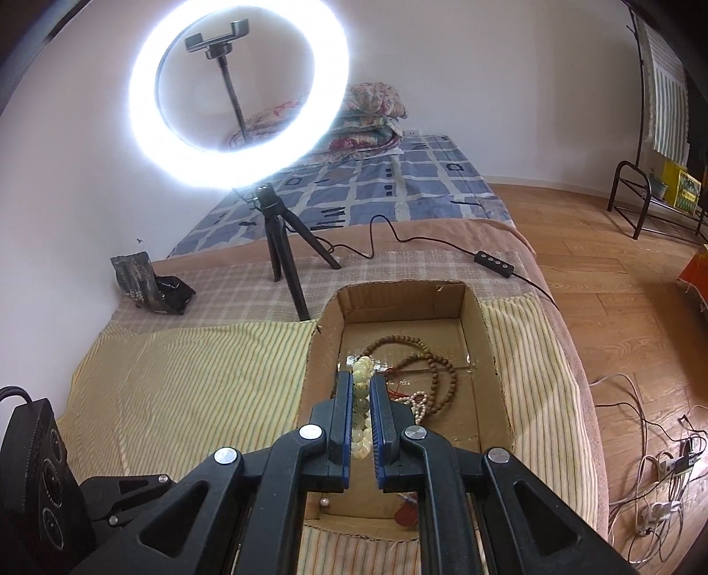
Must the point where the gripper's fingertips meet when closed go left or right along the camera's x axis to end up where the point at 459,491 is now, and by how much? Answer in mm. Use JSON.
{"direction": "right", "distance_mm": 25}

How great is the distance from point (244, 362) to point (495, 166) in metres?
1.671

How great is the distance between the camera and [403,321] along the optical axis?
34.9 centimetres

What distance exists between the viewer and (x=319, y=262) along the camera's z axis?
1.612 ft

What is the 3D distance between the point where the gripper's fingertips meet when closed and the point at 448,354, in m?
0.204

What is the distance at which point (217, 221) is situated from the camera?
81.6 cm

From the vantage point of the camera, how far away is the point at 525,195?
1.251 m

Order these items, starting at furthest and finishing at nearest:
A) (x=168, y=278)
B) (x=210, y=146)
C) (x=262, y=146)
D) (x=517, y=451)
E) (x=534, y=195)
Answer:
(x=534, y=195) → (x=210, y=146) → (x=168, y=278) → (x=262, y=146) → (x=517, y=451)

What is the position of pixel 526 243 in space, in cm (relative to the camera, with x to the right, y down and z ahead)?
(34.2, -13.0, 45.9)

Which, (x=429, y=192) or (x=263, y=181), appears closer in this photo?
(x=263, y=181)

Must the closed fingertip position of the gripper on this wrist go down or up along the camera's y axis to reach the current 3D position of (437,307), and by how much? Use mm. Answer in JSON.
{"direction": "up", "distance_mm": 37}

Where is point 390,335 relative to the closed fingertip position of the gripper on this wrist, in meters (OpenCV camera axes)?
(0.041, -0.003, 0.197)

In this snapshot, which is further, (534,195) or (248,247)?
(534,195)

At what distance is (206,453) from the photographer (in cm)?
26.1

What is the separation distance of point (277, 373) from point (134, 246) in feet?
2.205

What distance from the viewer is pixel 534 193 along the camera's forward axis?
1268 mm

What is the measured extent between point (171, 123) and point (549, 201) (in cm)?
185.8

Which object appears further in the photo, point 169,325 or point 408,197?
point 408,197

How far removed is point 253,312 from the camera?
428 mm

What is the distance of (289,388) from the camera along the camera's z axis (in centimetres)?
31.5

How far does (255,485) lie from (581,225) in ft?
5.201

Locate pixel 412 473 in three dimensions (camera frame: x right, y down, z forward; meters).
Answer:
(0.016, 0.047, 0.065)

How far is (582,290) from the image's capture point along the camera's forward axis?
72.8cm

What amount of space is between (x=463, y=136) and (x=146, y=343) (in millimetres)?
1675

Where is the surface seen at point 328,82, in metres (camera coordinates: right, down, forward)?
(-0.027, -0.225, 0.201)

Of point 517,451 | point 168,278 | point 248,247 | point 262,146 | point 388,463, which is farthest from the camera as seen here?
point 248,247

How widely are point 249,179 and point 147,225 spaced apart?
638mm
